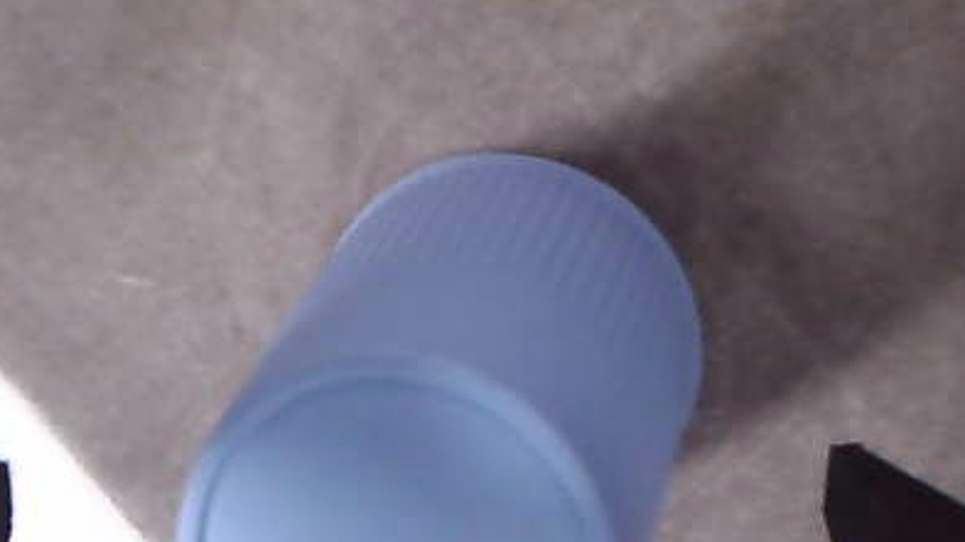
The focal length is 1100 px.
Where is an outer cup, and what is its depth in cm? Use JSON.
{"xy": [428, 486], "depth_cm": 12.8}
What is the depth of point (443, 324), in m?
0.14
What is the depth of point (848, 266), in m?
0.22
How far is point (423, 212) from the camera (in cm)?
19.9
